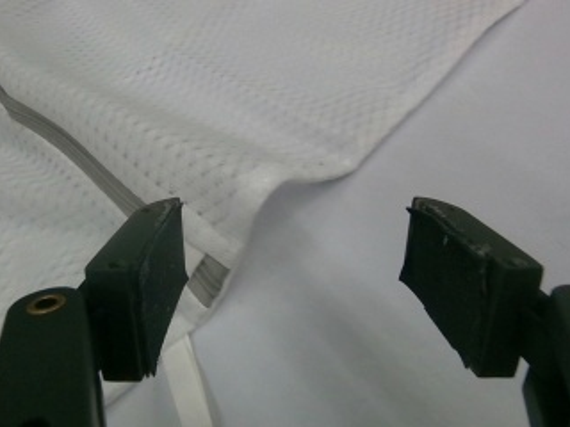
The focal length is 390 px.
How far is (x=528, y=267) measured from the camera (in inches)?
2.77

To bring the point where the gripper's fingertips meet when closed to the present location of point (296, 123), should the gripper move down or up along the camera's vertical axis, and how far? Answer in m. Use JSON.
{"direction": "up", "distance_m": 0.052}

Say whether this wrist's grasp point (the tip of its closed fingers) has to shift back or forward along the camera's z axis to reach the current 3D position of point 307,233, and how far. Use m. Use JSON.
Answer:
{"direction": "forward", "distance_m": 0.053}

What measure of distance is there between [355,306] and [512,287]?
8.2 cm

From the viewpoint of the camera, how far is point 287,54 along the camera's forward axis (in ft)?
0.758

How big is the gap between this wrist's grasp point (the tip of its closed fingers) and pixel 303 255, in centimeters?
4.9

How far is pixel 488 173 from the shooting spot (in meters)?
0.176

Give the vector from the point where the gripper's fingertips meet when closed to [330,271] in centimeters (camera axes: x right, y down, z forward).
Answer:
(1.3, 1.7, 4.4)

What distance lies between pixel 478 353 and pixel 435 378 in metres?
0.066

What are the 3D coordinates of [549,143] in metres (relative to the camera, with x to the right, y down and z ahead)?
(0.123, -0.033, 0.182)

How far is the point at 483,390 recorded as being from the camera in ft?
0.428

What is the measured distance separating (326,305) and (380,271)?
0.084ft

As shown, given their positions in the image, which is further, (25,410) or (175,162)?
(175,162)

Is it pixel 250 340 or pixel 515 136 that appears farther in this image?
pixel 515 136

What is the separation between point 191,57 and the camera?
0.237m

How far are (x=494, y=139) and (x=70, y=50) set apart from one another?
26.2 cm

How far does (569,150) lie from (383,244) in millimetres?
99

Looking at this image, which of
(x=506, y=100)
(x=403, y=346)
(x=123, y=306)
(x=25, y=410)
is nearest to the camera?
(x=25, y=410)

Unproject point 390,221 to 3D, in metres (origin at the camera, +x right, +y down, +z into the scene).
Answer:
(0.045, 0.003, 0.167)

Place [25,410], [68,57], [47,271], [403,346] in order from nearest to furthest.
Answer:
[25,410], [403,346], [47,271], [68,57]

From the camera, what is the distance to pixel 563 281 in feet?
0.484

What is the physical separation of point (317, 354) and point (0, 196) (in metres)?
0.174

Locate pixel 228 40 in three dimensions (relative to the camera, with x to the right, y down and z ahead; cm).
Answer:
(-3.6, -11.0, 24.4)

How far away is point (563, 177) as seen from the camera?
0.172 meters

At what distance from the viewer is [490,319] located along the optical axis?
73 mm

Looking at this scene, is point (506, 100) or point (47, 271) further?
point (506, 100)

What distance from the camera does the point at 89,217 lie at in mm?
179
